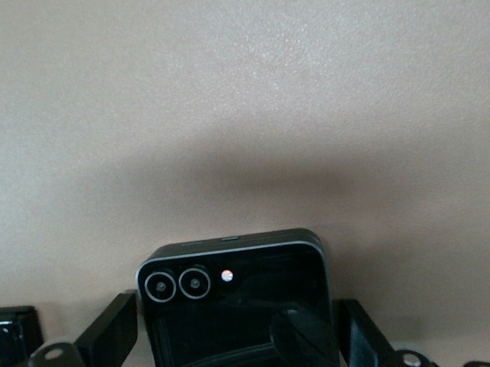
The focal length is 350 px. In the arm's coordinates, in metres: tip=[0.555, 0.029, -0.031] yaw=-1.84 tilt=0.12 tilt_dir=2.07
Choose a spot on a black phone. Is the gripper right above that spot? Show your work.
Black phone: at (238, 307)
Spot straight below the gripper: (239, 302)
Error right in the image ≈ 0.005 m
Error up in the image ≈ 0.019 m
Image right, in the arm's axes = (cos(yaw), sin(yaw)) = (cos(-1.84), sin(-1.84)) = (-0.266, -0.964)
Image up, in the arm's axes = (-sin(yaw), cos(yaw)) = (0.964, -0.266)
Move = error right × image right + error up × image up = 0.005 × (-0.266, -0.964) + 0.019 × (0.964, -0.266) = (0.017, -0.010) m
New position = tip + move = (0.555, 0.029) + (0.017, -0.010) = (0.572, 0.019) m
Length of the move = √(0.017² + (-0.010)²) = 0.01972 m
Lined up (within 0.02 m)? 0.01972 < 0.02, so yes
